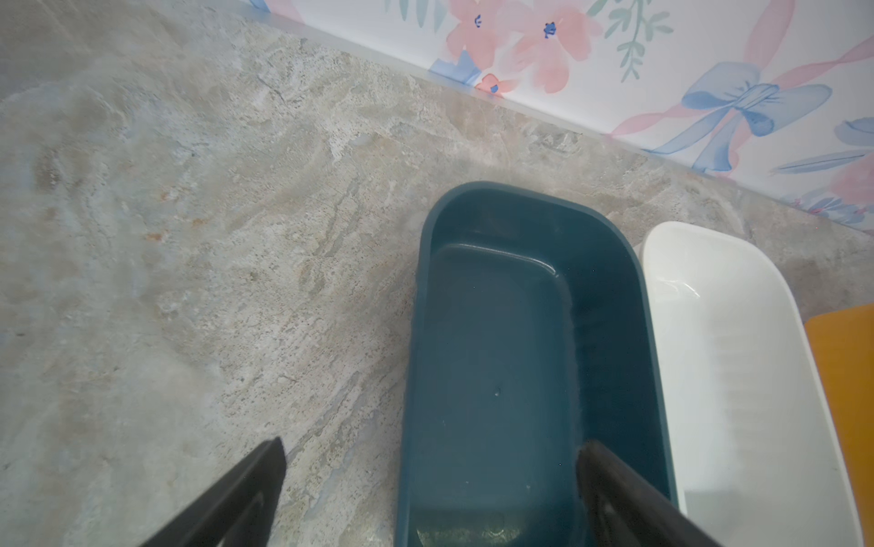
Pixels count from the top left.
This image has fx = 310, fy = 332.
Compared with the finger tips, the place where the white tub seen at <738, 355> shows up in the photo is higher.
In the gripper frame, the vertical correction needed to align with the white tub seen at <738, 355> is 9.8 centimeters down.
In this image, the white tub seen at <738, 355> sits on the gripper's right.
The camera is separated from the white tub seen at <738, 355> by 28.5 centimeters.
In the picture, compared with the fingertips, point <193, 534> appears lower.
